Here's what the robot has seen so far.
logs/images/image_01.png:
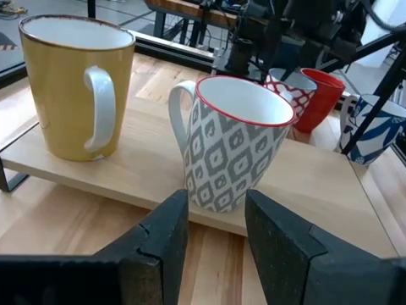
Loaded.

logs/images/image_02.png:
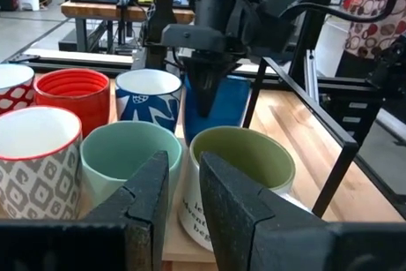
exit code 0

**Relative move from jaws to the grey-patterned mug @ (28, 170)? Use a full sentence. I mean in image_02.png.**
The fingertips will meet the grey-patterned mug @ (28, 170) after a gripper-frame move of 11.4 cm to the left, 6.1 cm down and 9.6 cm forward.

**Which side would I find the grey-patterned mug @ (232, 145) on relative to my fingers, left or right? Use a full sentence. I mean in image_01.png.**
The side of the gripper that the grey-patterned mug @ (232, 145) is on is the right.

